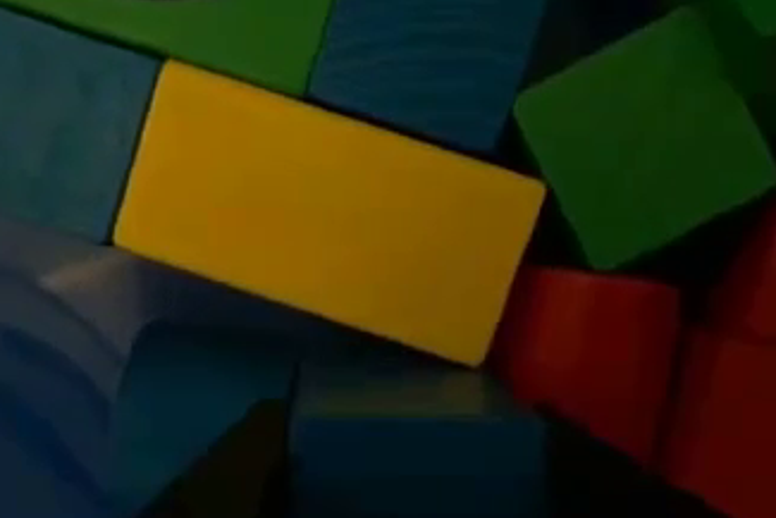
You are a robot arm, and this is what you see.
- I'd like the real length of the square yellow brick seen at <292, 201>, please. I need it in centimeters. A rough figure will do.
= 6
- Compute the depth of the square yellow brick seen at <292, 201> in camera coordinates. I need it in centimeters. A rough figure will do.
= 11
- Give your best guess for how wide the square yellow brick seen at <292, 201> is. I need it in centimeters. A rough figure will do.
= 3
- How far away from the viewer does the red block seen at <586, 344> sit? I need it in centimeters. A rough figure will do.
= 11
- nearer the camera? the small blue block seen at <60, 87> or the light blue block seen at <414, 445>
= light blue block
